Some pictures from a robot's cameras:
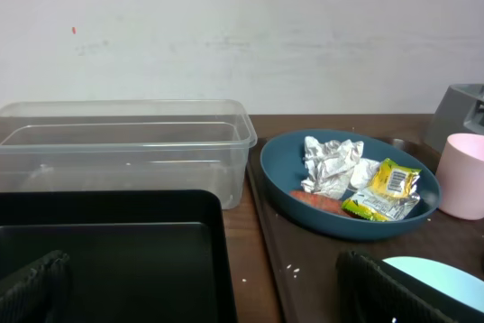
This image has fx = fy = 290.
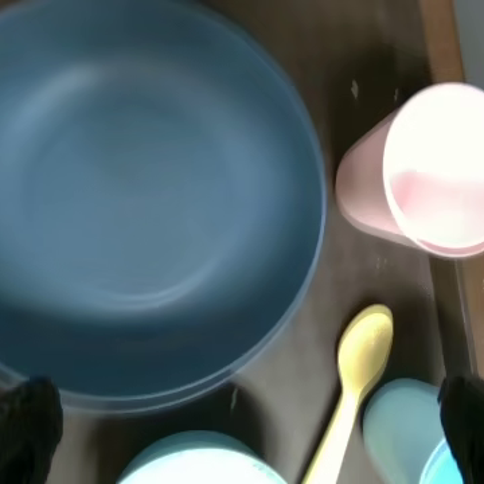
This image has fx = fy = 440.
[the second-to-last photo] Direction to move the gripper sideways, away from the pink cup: left.
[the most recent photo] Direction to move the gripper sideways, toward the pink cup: right.
